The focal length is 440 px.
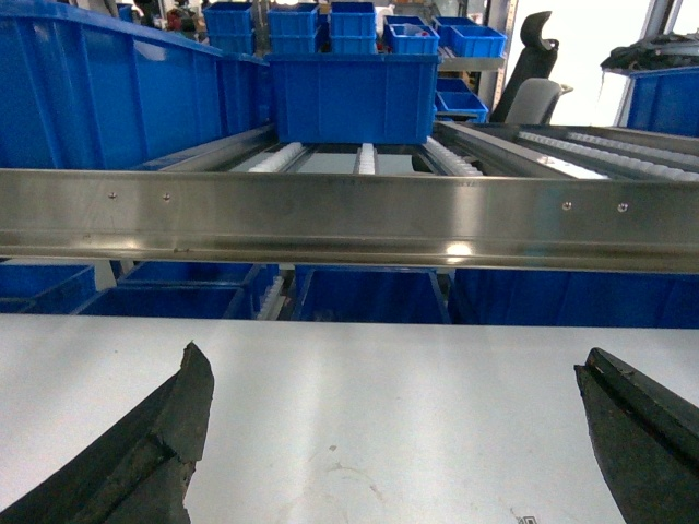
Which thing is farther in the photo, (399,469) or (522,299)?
(522,299)

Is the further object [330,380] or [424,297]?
[424,297]

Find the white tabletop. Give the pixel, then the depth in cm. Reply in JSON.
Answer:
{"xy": [382, 382], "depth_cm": 45.0}

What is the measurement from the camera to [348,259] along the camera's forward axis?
48.6 centimetres

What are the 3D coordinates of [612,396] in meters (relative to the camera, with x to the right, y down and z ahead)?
(0.050, 0.024, 0.085)

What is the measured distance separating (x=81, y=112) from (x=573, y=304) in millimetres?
803

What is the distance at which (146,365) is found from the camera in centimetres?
47.2

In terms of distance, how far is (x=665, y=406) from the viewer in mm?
81

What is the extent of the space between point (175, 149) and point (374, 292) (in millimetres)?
639

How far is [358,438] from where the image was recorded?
390mm

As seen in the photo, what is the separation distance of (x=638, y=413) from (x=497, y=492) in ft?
1.02

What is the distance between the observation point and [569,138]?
1.19 m

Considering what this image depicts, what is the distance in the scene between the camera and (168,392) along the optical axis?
3.40 inches

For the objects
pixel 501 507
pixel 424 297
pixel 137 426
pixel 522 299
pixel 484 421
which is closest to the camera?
pixel 137 426

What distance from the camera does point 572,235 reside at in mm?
471

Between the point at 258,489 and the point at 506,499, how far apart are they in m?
0.19

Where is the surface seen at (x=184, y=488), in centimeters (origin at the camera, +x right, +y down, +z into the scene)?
(-3.5, 4.5, 9.1)

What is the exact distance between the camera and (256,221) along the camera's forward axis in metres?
0.47
